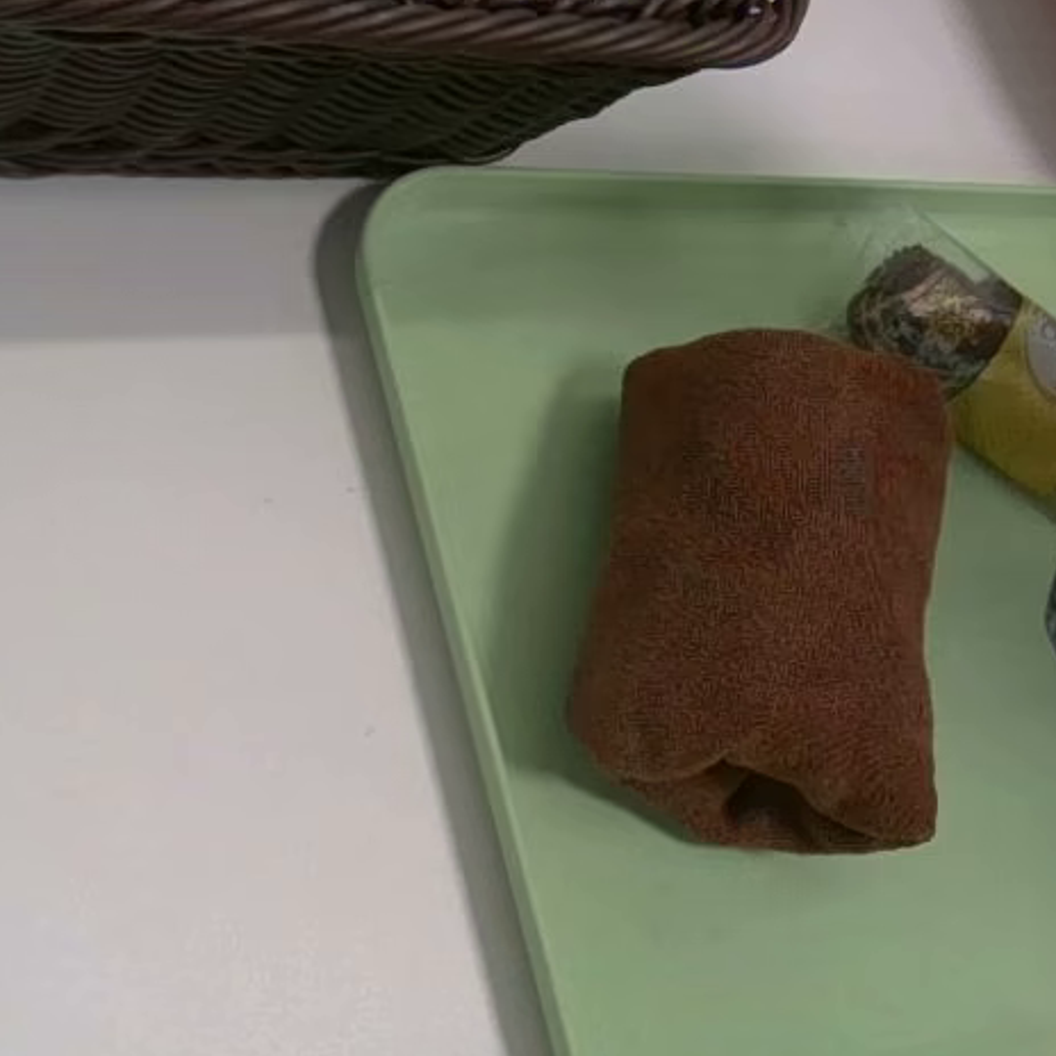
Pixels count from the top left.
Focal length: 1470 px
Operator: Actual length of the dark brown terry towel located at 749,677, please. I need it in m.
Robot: About 0.123 meters.
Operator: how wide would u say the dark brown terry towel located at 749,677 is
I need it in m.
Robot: Maybe 0.075 meters.
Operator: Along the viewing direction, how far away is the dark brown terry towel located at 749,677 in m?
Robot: It's about 0.310 meters away.
